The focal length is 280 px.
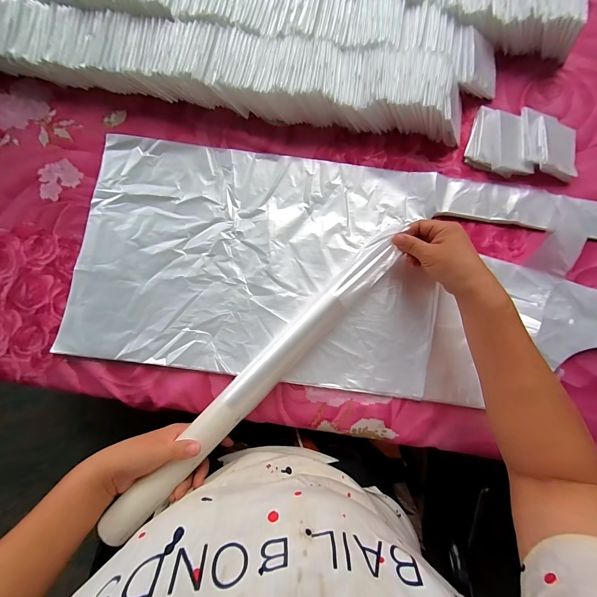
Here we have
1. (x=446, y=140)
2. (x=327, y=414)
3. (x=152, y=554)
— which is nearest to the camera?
(x=152, y=554)

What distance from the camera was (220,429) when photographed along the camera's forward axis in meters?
0.310

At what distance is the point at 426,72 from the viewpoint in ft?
1.197

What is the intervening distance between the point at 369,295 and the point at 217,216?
0.236 metres

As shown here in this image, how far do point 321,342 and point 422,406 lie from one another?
15.5 cm

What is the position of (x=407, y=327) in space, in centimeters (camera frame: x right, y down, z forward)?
(14.5, 3.8, 36.7)

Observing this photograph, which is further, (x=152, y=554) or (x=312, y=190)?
(x=312, y=190)

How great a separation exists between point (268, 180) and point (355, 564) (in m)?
0.409

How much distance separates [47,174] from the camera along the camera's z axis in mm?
388

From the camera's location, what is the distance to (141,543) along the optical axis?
201 millimetres

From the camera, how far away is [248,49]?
1.226ft

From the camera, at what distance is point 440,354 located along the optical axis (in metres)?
0.368

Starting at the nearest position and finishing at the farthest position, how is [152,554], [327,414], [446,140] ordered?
[152,554], [327,414], [446,140]

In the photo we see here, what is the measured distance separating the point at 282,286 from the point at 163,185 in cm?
22.1

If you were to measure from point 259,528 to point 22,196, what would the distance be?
506mm

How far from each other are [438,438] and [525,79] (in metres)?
0.545

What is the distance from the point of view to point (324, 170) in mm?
393

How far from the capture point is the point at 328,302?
0.338 m

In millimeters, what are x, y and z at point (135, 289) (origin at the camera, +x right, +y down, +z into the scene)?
(-216, -11, 368)

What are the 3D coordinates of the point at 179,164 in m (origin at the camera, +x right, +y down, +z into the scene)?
(-0.167, -0.189, 0.391)

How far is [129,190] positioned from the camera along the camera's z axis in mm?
385

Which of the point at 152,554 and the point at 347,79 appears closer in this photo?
the point at 152,554

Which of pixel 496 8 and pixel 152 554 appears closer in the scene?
pixel 152 554
